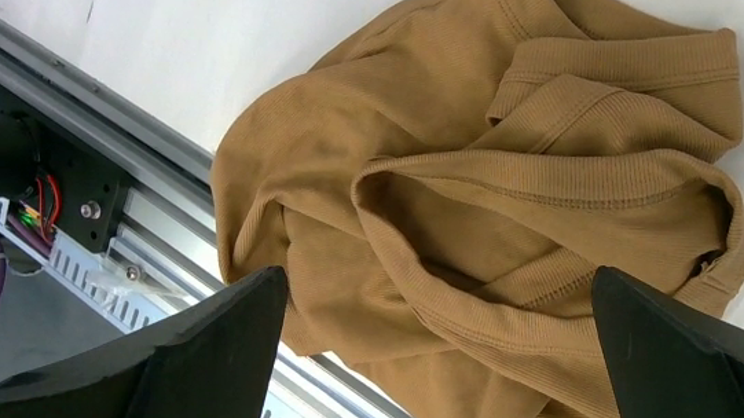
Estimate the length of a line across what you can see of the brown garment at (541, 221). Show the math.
True size ≈ 24.6 cm
Edge pixels: (283, 83), (715, 314)
Apparent size = √((715 − 283)² + (314 − 83)²) = 490 px
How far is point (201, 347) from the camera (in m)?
0.099
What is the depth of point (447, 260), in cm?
29.2
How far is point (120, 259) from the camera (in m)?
0.404
